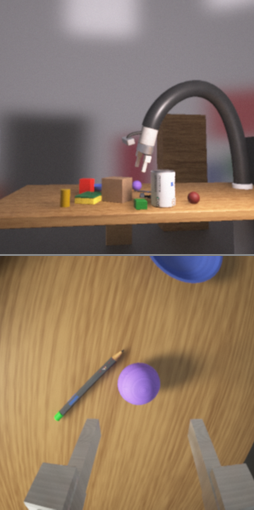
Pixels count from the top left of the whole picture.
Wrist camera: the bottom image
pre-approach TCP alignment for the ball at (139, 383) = left: 0.2 inches, up: 0.3 inches
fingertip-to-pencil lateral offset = left: 2.4 inches
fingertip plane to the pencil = 2.9 inches
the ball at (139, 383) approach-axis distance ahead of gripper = 2.1 inches
